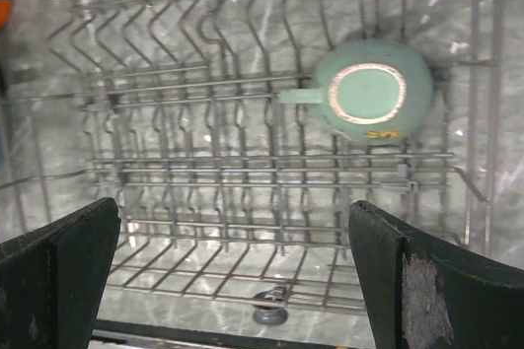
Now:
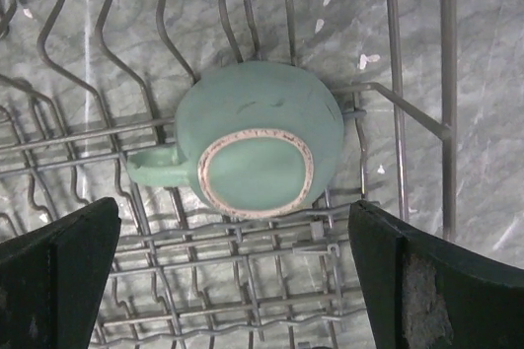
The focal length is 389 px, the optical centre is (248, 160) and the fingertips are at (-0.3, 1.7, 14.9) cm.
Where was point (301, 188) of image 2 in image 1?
[394, 106]
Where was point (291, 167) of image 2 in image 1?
[390, 90]
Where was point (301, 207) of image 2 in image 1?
[393, 129]
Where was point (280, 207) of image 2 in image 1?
[378, 118]
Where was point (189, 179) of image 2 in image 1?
[322, 97]
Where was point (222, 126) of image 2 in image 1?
[349, 62]
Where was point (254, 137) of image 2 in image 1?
[369, 68]
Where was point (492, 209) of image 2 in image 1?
out of view
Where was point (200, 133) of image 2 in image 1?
[334, 68]
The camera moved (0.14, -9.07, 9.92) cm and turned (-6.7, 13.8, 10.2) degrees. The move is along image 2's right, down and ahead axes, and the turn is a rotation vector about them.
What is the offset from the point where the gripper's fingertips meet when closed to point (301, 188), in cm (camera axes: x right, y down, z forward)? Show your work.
Same point in image 1: (394, 106)
Lens distortion: small
With the camera's turn undone = (394, 106) rotated by (6.7, -13.8, -10.2) degrees = (282, 47)
Shift in y = 47 - 188 = -141 px
Pixels from centre = 47 - 160 = -113 px
Depth = (focal length * move down - pixels from centre * move ahead) / shift = (389 * (-9.07) - (-113) * 9.92) / (-141) = (-3528.23 - (-1120.96)) / (-141) = -2407.27 / (-141) = 17.1 cm
Right of the camera = (x - centre x) * depth / focal length = (301 - 248) * 17.1 / 389 = 2.3 cm
Down from the camera = (y - centre y) * depth / focal length = (188 - 160) * 17.1 / 389 = 1.2 cm
Offset = (right, down, depth) - fingertips = (2.3, 1.2, 17.1) - (-0.3, 1.7, 14.9) = (2.6, -0.5, 2.2) cm
Is that point where the fingertips would close? no
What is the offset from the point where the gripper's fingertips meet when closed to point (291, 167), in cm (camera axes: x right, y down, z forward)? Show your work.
Same point in image 1: (390, 90)
Lens distortion: small
With the camera's turn undone = (390, 90) rotated by (6.7, -13.8, -10.2) degrees = (276, 31)
Shift in y = 31 - 167 = -136 px
Pixels from centre = 31 - 160 = -129 px
Depth = (focal length * move down - pixels from centre * move ahead) / shift = (389 * (-9.07) - (-129) * 9.92) / (-136) = (-3528.23 - (-1279.68)) / (-136) = -2248.55 / (-136) = 16.5 cm
Right of the camera = (x - centre x) * depth / focal length = (291 - 248) * 16.5 / 389 = 1.8 cm
Down from the camera = (y - centre y) * depth / focal length = (167 - 160) * 16.5 / 389 = 0.3 cm
Offset = (right, down, depth) - fingertips = (1.8, 0.3, 16.5) - (-0.3, 1.7, 14.9) = (2.1, -1.4, 1.6) cm
Is that point where the fingertips would close? no
